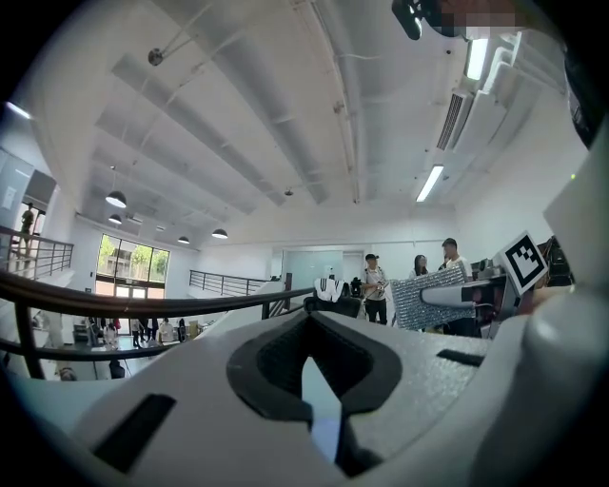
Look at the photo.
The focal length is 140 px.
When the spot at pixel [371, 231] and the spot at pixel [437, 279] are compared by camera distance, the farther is the spot at pixel [371, 231].
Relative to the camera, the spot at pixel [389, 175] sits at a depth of 9.9 feet.
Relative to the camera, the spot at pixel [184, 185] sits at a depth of 11.4 feet.
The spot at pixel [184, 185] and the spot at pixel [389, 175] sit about 18.9 feet from each other.
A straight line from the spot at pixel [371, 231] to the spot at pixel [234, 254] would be 16.5 feet long.
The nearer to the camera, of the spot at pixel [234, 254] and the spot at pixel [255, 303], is the spot at pixel [255, 303].
